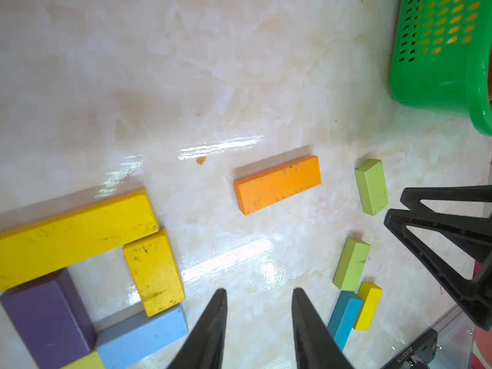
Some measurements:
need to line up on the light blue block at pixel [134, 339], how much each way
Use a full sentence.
Lining up the fingers on the light blue block at pixel [134, 339] means moving them 9.9 cm to the left and 8.7 cm down.

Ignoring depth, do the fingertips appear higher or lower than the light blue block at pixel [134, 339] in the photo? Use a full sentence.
The fingertips are higher in the photo.

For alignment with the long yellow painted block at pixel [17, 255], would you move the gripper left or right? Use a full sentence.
To line up with the long yellow painted block at pixel [17, 255], the gripper must shift left.

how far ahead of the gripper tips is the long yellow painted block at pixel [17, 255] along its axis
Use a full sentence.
In the gripper's forward direction, the gap from the tips to the long yellow painted block at pixel [17, 255] measures 2.9 cm.

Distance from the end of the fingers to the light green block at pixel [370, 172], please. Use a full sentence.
The light green block at pixel [370, 172] lies roughly 20.0 cm from the fingertips.

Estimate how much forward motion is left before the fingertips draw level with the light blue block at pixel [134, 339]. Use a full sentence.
The light blue block at pixel [134, 339] lies ahead of the gripper tips, along the gripper axis, by 2.9 cm.

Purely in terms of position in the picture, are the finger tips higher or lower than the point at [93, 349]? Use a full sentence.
In the picture, the finger tips appear higher than the point at [93, 349].

